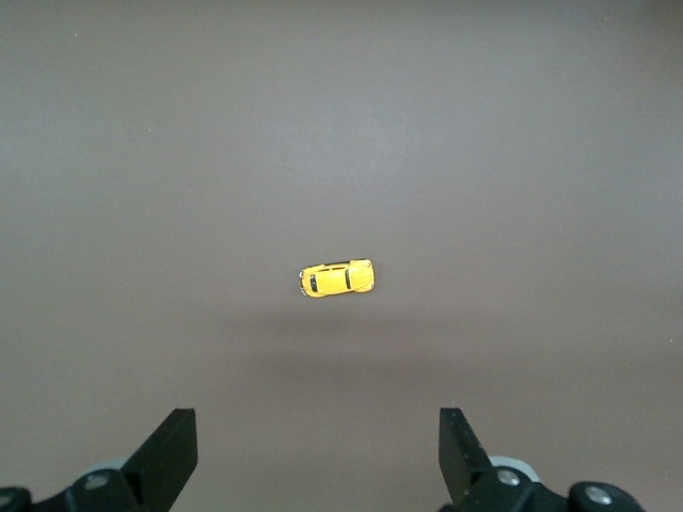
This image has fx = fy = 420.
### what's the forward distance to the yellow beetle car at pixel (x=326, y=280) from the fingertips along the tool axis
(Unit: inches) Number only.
16.9

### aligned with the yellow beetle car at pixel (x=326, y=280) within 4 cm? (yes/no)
yes

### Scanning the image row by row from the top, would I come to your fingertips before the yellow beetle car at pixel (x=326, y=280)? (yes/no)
no

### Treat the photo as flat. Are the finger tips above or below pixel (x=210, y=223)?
below

